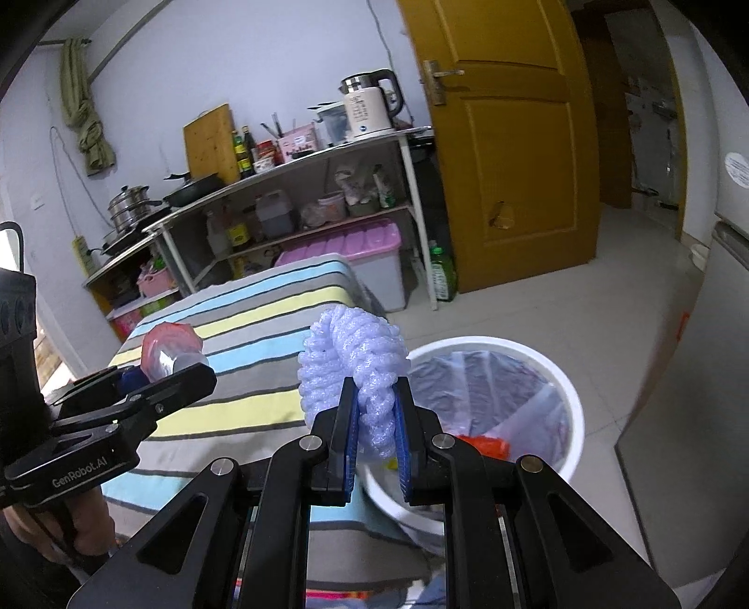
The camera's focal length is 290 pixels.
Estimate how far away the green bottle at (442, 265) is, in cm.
122.7
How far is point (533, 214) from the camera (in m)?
1.04
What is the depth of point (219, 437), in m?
0.25
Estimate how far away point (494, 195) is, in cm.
99.8
